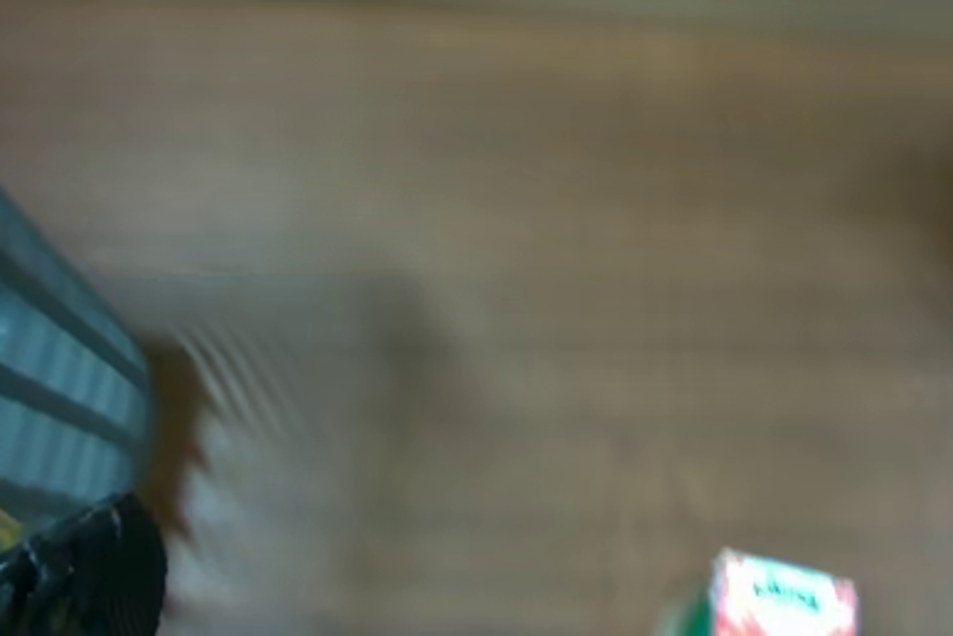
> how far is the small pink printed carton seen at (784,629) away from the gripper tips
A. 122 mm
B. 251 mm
B
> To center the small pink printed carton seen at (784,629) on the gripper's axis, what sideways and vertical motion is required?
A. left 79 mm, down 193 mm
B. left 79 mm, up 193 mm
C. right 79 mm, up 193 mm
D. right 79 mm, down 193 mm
D
